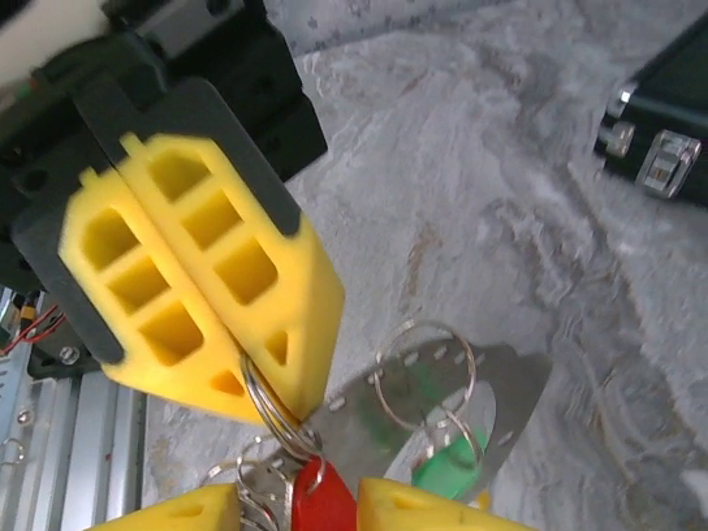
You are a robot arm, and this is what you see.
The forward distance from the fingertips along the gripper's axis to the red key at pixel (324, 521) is 0.7 cm.
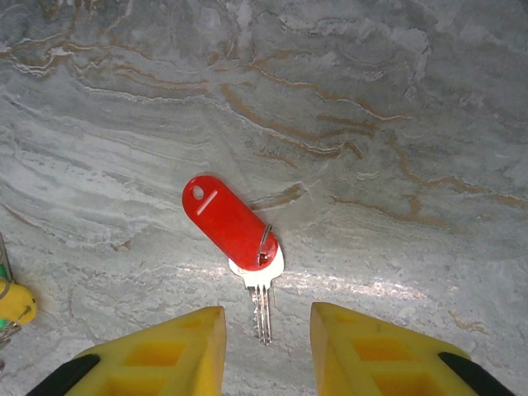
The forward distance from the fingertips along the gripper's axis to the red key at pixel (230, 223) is 4.7 cm.
